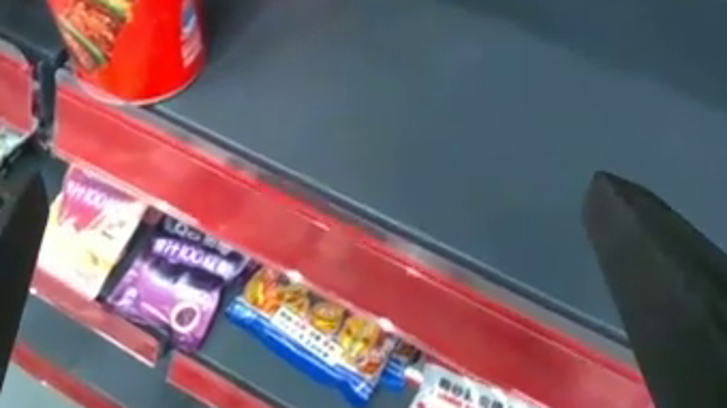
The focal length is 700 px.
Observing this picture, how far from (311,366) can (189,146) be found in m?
0.40

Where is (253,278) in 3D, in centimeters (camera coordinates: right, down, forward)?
(-11.1, 7.6, 69.8)

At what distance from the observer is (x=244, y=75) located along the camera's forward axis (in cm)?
34.4

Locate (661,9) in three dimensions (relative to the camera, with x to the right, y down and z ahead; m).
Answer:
(0.152, -0.101, 0.395)

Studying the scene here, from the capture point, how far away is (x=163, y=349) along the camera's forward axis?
0.69 metres

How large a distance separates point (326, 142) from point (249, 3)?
0.327 feet

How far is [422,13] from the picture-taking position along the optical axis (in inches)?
14.86

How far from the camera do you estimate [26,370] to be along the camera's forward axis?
41.61 inches

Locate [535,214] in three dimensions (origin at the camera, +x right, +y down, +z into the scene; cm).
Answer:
(7.2, 0.5, 31.7)

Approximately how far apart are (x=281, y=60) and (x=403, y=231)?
11.1 centimetres

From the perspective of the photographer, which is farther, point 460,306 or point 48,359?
point 48,359

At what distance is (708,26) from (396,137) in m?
0.18

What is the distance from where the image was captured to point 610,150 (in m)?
0.34

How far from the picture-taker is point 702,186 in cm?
33.5

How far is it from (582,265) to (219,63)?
191 millimetres

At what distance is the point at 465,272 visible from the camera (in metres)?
0.30

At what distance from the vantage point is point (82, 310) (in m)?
0.72

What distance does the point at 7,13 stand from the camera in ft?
1.16

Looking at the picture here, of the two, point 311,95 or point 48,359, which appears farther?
point 48,359

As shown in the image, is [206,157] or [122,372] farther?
[122,372]

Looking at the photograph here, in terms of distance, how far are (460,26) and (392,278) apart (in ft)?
0.48
